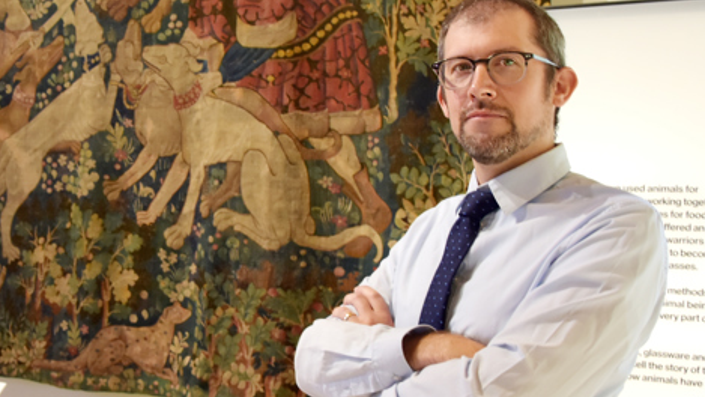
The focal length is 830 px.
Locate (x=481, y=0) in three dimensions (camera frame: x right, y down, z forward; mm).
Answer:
(211, -323, 1396)

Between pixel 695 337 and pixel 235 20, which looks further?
pixel 235 20

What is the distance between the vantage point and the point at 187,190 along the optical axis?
301 centimetres

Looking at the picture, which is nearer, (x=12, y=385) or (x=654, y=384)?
(x=654, y=384)

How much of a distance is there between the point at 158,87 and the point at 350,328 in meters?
1.94

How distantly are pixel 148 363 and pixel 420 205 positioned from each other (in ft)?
3.97

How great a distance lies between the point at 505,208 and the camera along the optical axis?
4.53ft

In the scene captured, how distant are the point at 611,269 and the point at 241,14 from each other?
6.58 feet

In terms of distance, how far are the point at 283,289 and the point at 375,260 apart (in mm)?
341

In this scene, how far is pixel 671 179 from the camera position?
1.98 m

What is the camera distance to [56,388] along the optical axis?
328 centimetres

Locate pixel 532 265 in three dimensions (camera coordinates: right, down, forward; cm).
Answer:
(28, 10, 129)

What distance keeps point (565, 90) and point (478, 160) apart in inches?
7.8

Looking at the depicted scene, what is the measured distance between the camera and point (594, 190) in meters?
1.36

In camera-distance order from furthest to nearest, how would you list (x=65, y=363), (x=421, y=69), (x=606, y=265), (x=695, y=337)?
(x=65, y=363) → (x=421, y=69) → (x=695, y=337) → (x=606, y=265)

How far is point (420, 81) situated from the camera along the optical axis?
105 inches

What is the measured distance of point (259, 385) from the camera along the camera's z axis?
109 inches

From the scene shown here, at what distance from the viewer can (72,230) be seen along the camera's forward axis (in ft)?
10.6

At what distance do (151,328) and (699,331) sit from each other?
1.92 m

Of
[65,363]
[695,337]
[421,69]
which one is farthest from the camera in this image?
[65,363]

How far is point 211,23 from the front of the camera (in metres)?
2.97

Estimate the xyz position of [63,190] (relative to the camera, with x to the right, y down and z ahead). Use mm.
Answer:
(-1162, -34, 3276)

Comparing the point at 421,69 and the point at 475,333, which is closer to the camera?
the point at 475,333
